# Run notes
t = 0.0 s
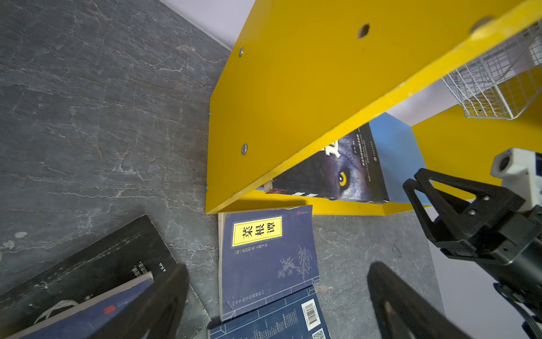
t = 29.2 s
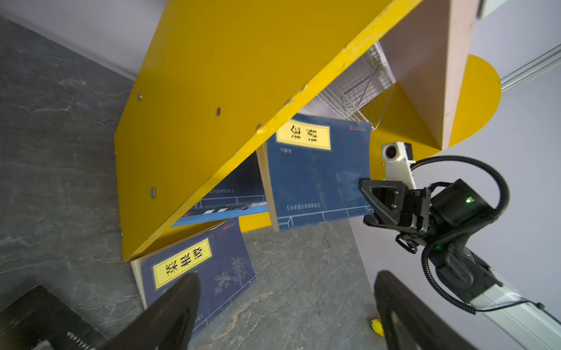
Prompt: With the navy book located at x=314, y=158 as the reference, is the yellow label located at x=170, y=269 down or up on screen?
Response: down

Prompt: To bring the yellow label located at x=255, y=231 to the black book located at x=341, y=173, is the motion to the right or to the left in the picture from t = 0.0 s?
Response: right

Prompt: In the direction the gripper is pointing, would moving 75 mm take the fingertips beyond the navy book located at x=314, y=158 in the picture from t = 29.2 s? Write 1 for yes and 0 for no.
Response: 0

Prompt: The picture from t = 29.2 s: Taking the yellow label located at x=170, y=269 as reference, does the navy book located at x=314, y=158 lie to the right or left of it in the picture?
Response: right

